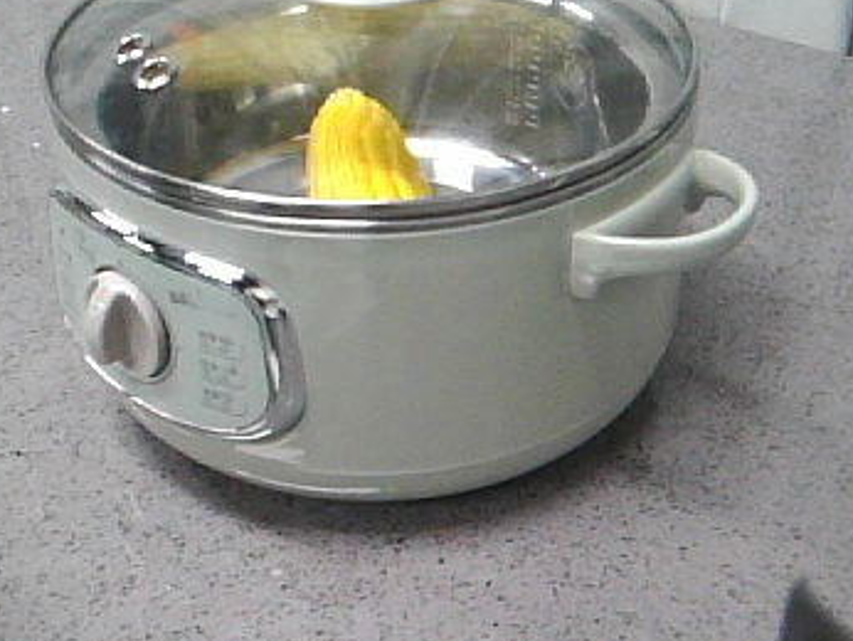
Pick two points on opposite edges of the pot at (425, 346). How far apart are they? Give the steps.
Physical span ≈ 24.6 cm
Edge pixels: (84, 350), (688, 36)
Span in pixels = √((688 - 84)² + (350 - 36)²) = 681 px
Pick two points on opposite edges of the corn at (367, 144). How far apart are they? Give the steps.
Physical span ≈ 4.1 cm
Edge pixels: (309, 144), (405, 144)
Span in pixels = 405 - 309 = 96 px
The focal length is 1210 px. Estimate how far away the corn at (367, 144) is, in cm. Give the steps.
Distance = focal length × physical span / span in pixels = 1210 × 4.1 / 96 = 51.7 cm
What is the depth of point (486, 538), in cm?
45.0
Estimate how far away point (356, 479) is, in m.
0.426
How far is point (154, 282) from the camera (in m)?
0.395
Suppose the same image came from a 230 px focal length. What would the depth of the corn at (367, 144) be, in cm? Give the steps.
Distance = focal length × physical span / span in pixels = 230 × 4.1 / 96 = 9.8 cm
